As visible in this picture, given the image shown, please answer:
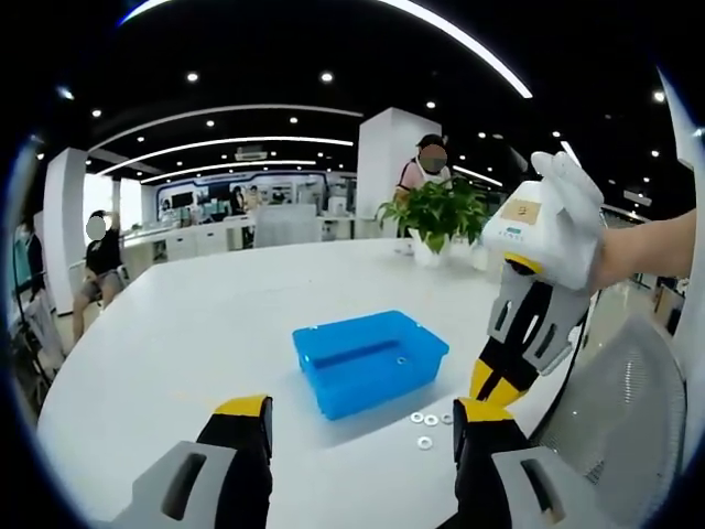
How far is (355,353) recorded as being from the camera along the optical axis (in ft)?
1.090

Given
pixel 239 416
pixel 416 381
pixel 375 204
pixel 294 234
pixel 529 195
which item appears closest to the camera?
pixel 239 416

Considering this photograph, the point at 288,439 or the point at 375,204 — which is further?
the point at 375,204

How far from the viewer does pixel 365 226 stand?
3300 mm

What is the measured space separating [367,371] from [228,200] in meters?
5.126

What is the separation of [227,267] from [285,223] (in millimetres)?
1016

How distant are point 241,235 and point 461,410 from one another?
3354 mm

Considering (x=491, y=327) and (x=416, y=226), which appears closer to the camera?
(x=491, y=327)

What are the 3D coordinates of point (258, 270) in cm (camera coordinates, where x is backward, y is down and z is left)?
(-70.3, -5.5, 35.3)

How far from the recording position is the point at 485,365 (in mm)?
175

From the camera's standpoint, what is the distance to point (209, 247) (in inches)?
82.73

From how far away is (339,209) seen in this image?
11.133 feet

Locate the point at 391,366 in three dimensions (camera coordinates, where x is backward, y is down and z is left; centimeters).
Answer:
(-31.1, 11.1, -3.6)

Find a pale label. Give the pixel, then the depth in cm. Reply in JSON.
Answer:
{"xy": [521, 211], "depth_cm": 10.7}

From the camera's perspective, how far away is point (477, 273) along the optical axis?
2.534 feet

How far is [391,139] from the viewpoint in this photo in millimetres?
2729

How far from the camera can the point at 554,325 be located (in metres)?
0.125

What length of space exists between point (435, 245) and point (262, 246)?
4.220ft
